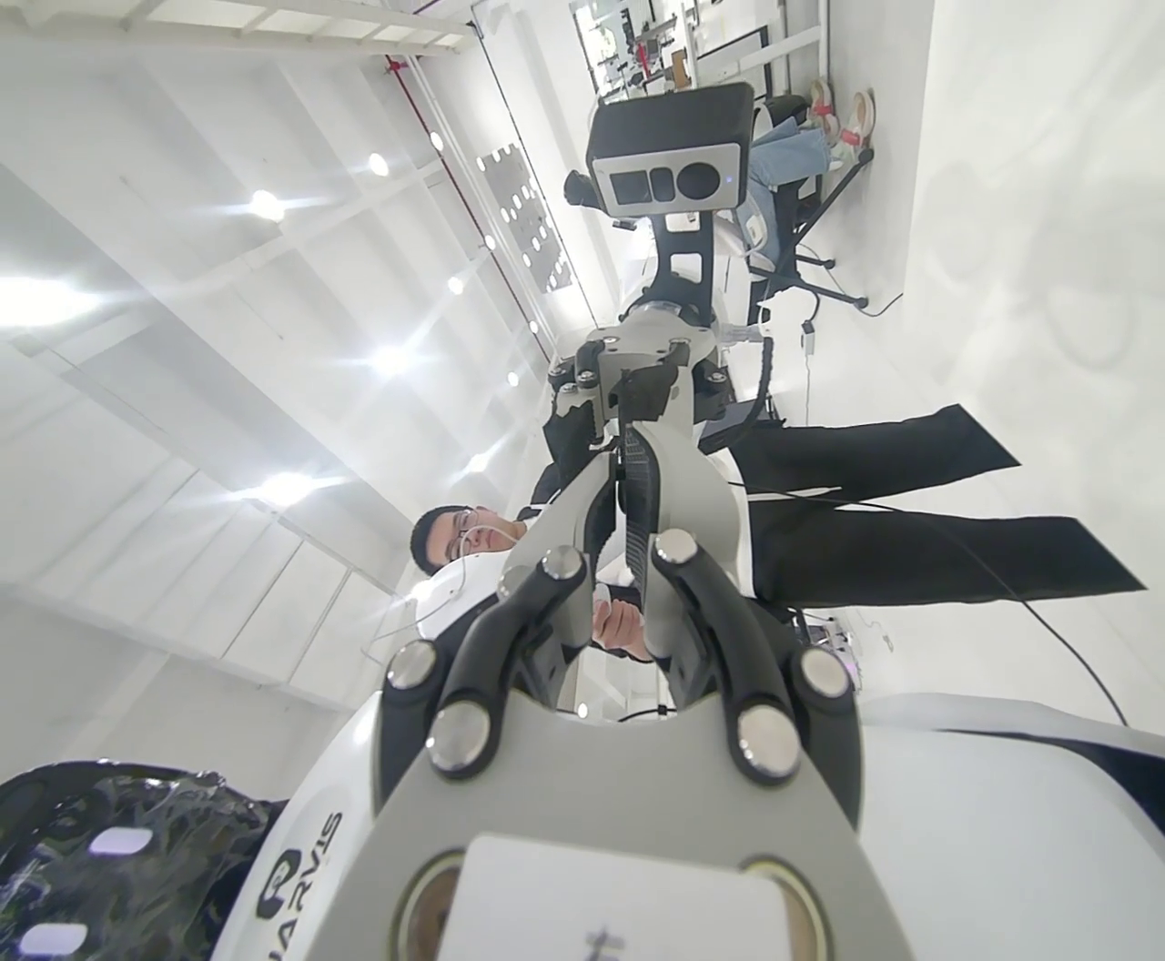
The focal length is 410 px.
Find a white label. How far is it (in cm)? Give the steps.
Position in the image: (528, 899)
Edge pixels: (455, 898), (782, 898)
Size in the image = 782 − 455 = 327 px
Physical size ≈ 3.7 cm
Distance from the camera = focal length × physical size ÷ size in the image = 410 × 3.7 ÷ 327 = 4.6 cm
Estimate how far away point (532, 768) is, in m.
0.06
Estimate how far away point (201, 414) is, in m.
3.52
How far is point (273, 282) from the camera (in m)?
3.90
